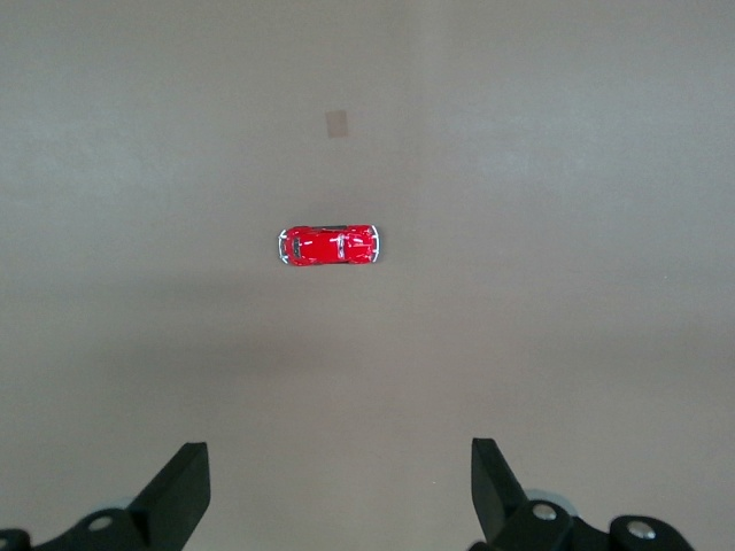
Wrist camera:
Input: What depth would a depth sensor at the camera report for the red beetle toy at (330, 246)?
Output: about 50.8 cm
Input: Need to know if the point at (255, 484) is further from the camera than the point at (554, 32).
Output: yes
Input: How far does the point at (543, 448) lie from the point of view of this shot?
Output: about 58.6 cm
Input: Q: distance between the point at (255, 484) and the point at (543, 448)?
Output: about 38.8 cm
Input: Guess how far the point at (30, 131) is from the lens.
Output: about 51.0 cm
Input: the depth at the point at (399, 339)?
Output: about 55.8 cm
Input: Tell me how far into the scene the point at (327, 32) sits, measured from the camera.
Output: about 49.0 cm
